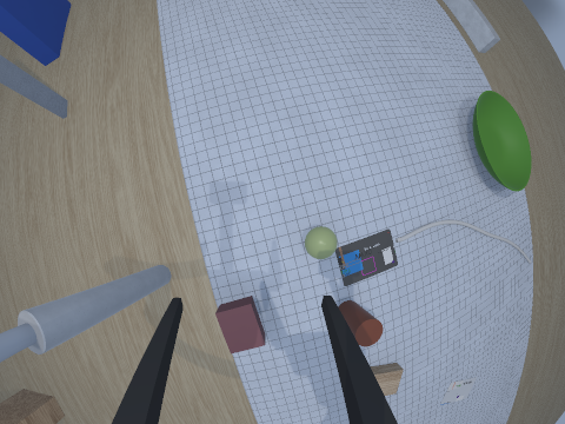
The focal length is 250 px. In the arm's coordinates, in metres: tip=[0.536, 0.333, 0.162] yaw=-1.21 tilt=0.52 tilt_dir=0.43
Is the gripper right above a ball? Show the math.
Ball: pixel (320, 243)
Spot straight below the gripper: (257, 259)
Offset right in the image ≈ 0.072 m
Offset up in the image ≈ 0.021 m
Image right, in the arm's axes = (cos(yaw), sin(yaw)) = (cos(-1.21), sin(-1.21)) = (0.353, -0.936)
Image up, in the arm's axes = (-sin(yaw), cos(yaw)) = (0.936, 0.353)
Move = offset right × image right + offset up × image up = 0.072 × (0.353, -0.936) + 0.021 × (0.936, 0.353) = (0.045, -0.060) m
Goal = tip + move = (0.536, 0.333) + (0.045, -0.060) = (0.581, 0.273) m
Distance to move = √(0.045² + (-0.060)²) = 0.075 m
Lined up (within 0.02 m)? 0.075 ≥ 0.02, so no
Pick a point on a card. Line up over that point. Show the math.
Card: pixel (366, 257)
Spot straight below the gripper: (257, 259)
Offset right in the image ≈ 0.146 m
Offset up in the image ≈ -0.004 m
Image right, in the arm's axes = (cos(yaw), sin(yaw)) = (cos(-1.21), sin(-1.21)) = (0.353, -0.936)
Image up, in the arm's axes = (-sin(yaw), cos(yaw)) = (0.936, 0.353)
Move = offset right × image right + offset up × image up = 0.146 × (0.353, -0.936) + (-0.004) × (0.936, 0.353) = (0.048, -0.138) m
Goal = tip + move = (0.536, 0.333) + (0.048, -0.138) = (0.584, 0.195) m
Distance to move = √(0.048² + (-0.138)²) = 0.146 m
Lined up already (within 0.02 m)? 0.146 ≥ 0.02, so no
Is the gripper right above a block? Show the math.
Block: pixel (240, 325)
Spot straight below the gripper: (257, 259)
Offset right in the image ≈ -0.020 m
Offset up in the image ≈ -0.076 m
Image right, in the arm's axes = (cos(yaw), sin(yaw)) = (cos(-1.21), sin(-1.21)) = (0.353, -0.936)
Image up, in the arm's axes = (-sin(yaw), cos(yaw)) = (0.936, 0.353)
Move = offset right × image right + offset up × image up = -0.020 × (0.353, -0.936) + (-0.076) × (0.936, 0.353) = (-0.078, -0.008) m
Goal = tip + move = (0.536, 0.333) + (-0.078, -0.008) = (0.458, 0.325) m
Distance to move = √((-0.078)² + (-0.008)²) = 0.078 m
Lined up (within 0.02 m)? 0.078 ≥ 0.02, so no
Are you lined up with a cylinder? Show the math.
Cylinder: pixel (361, 323)
Spot straight below the gripper: (257, 259)
Offset right in the image ≈ 0.111 m
Offset up in the image ≈ -0.064 m
Image right, in the arm's axes = (cos(yaw), sin(yaw)) = (cos(-1.21), sin(-1.21)) = (0.353, -0.936)
Image up, in the arm's axes = (-sin(yaw), cos(yaw)) = (0.936, 0.353)
Move = offset right × image right + offset up × image up = 0.111 × (0.353, -0.936) + (-0.064) × (0.936, 0.353) = (-0.021, -0.126) m
Goal = tip + move = (0.536, 0.333) + (-0.021, -0.126) = (0.515, 0.207) m
Distance to move = √((-0.021)² + (-0.126)²) = 0.128 m
Lined up (within 0.02 m)? 0.128 ≥ 0.02, so no
